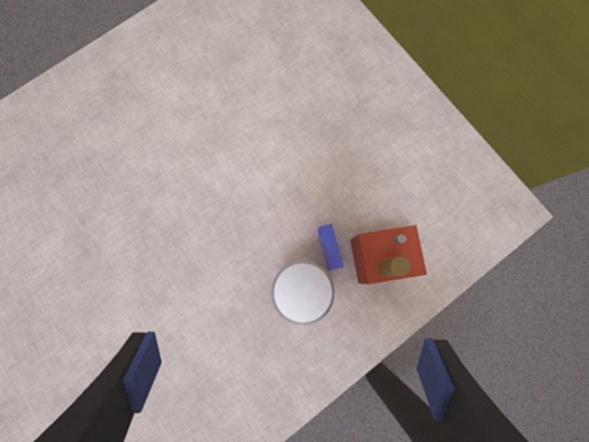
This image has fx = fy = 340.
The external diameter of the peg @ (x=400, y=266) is 0.022 metres.
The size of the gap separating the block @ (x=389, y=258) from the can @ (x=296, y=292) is 0.048 metres.
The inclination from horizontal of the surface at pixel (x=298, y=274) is 0 degrees.
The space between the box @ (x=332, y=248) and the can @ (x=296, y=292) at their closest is 0.011 metres.
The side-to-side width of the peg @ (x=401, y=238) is 0.011 metres.
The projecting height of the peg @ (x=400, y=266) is 0.058 metres.
